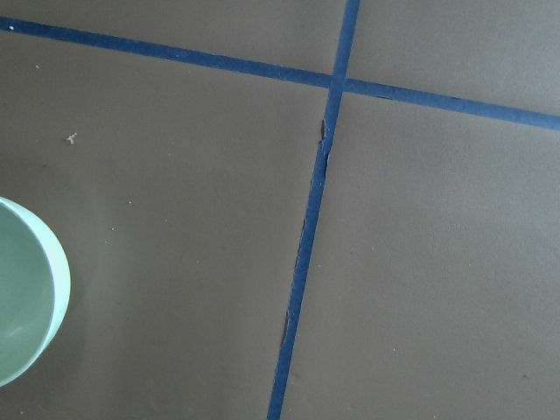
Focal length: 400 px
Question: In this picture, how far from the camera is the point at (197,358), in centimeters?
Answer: 31.5 centimeters

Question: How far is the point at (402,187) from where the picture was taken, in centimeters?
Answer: 30.6 centimeters

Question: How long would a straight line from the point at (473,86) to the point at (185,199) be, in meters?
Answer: 0.234 meters

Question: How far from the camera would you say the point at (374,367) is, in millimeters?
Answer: 313 millimeters

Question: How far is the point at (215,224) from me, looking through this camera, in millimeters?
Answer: 310 millimeters

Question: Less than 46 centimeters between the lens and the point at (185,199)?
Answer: yep

